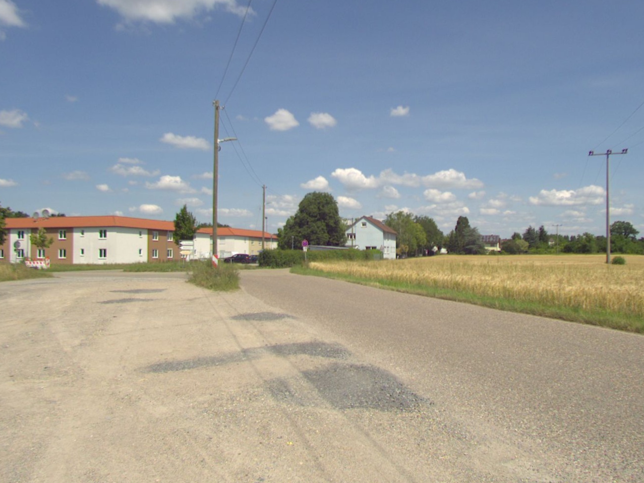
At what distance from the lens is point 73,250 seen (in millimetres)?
74912

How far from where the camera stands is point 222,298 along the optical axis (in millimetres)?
16394

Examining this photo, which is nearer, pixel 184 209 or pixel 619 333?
pixel 619 333

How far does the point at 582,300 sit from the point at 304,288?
1031 centimetres

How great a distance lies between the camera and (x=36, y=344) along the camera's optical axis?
8.32 meters

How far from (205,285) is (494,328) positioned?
46.8 feet

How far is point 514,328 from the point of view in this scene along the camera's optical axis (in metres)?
8.49

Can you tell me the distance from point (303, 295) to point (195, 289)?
643 centimetres

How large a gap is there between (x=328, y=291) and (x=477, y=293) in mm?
5001

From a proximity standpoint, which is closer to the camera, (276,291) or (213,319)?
(213,319)

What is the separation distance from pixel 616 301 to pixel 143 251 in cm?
7644

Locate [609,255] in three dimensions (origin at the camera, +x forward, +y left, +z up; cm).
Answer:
(5389, -3193, -147)

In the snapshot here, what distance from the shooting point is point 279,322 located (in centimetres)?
997

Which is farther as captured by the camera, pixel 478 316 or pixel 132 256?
pixel 132 256

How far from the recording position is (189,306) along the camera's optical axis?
14.3m

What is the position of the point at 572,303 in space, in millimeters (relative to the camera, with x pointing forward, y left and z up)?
(11459, -5898, -1420)

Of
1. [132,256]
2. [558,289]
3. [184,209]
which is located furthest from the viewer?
[132,256]

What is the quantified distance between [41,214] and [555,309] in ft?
280

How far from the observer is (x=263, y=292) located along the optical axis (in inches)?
700

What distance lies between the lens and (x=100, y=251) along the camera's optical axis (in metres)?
73.6

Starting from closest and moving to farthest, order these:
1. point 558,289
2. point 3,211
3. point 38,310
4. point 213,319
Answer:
point 213,319, point 558,289, point 38,310, point 3,211

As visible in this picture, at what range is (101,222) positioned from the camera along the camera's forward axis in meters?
75.8

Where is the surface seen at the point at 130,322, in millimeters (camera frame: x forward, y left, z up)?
(10922, 4167, -1718)
